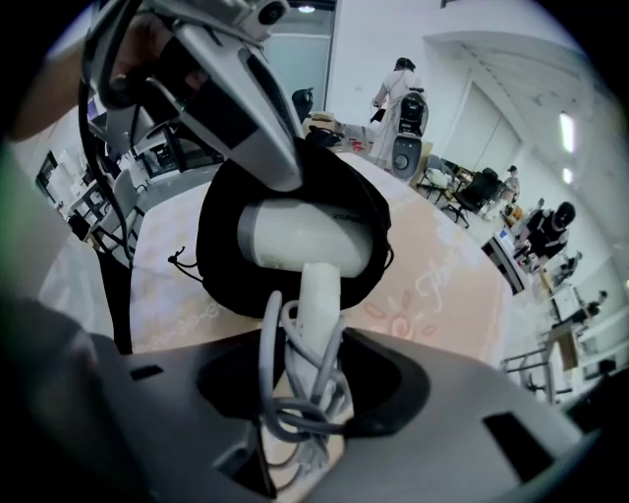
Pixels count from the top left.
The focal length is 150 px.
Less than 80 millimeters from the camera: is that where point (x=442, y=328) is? No
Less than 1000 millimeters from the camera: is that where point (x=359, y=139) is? No
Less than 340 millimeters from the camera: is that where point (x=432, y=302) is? Yes
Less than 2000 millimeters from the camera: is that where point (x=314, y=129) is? Yes
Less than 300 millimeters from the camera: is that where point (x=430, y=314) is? Yes
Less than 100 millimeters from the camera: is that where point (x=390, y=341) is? Yes
